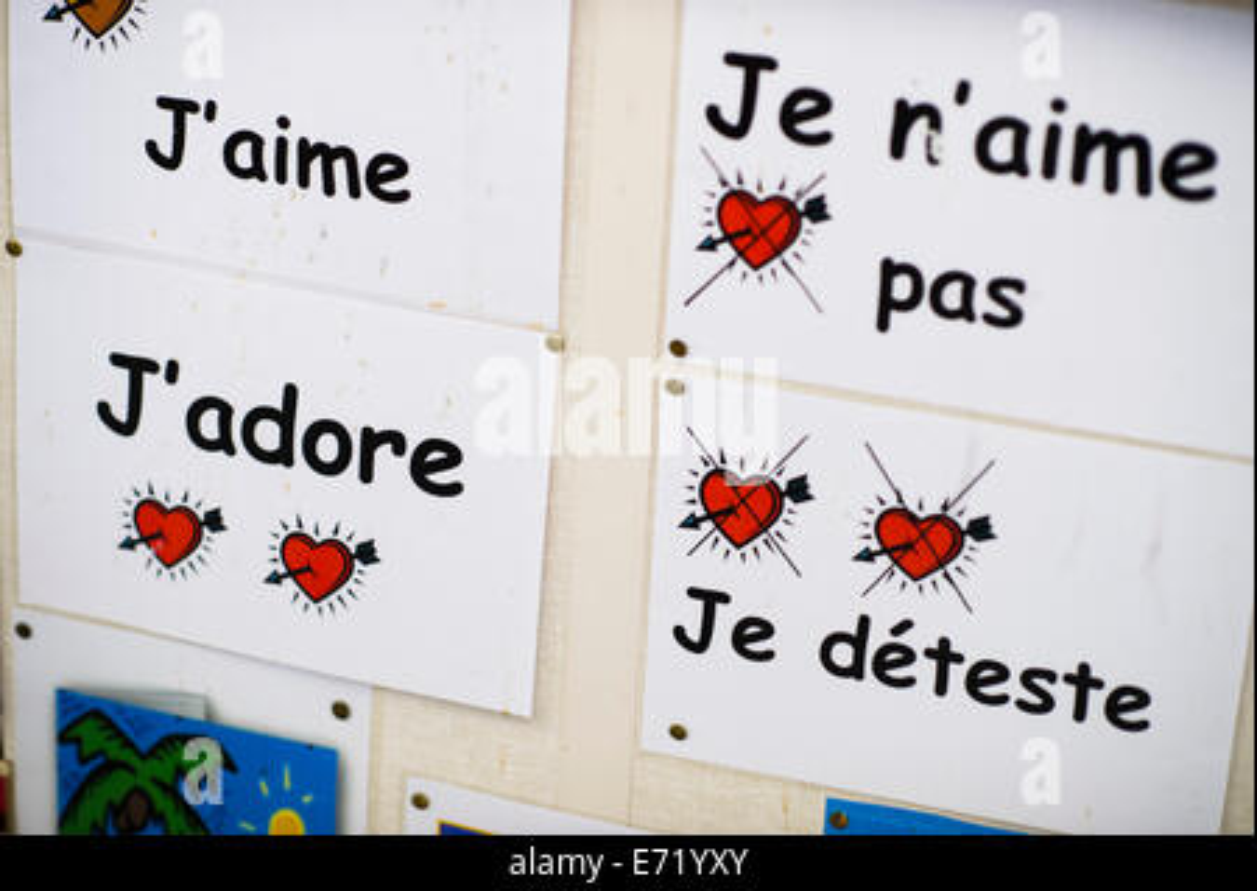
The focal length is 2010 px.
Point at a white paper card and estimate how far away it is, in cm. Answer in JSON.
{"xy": [280, 473], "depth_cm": 107.5}
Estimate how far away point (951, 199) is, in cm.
95.2
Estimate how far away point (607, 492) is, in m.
1.038
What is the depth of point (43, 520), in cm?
112.5
